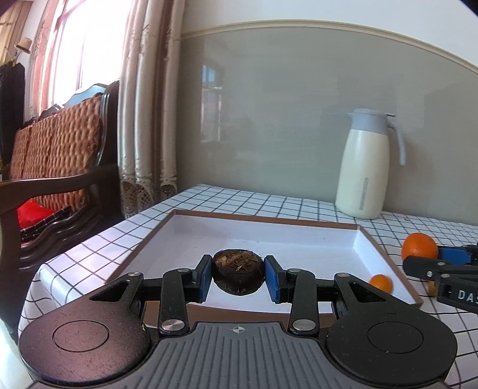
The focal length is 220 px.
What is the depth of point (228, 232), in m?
0.375
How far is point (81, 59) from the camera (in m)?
0.922
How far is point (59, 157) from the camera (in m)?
0.753
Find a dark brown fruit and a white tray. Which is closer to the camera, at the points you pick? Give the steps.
Dark brown fruit: at (238, 270), depth ≈ 13.4 cm
White tray: at (324, 249), depth ≈ 35.3 cm
Depths: 13.4 < 35.3
Closer: dark brown fruit
